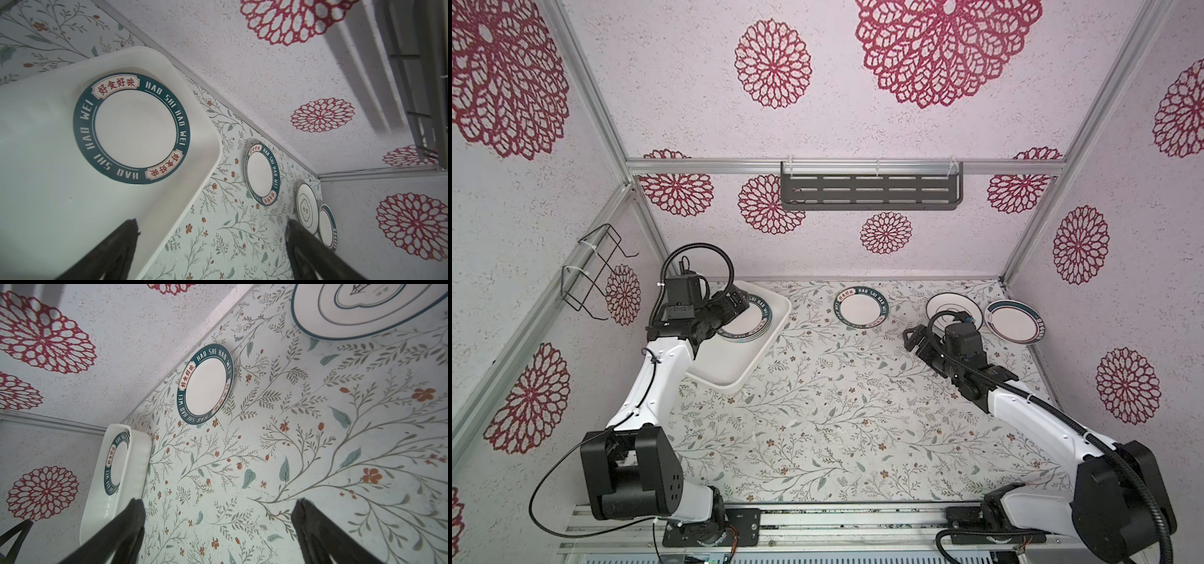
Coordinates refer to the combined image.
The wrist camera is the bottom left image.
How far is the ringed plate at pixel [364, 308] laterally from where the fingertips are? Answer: right 18.3 centimetres
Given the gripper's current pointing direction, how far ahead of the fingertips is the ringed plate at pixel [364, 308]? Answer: 17.5 centimetres
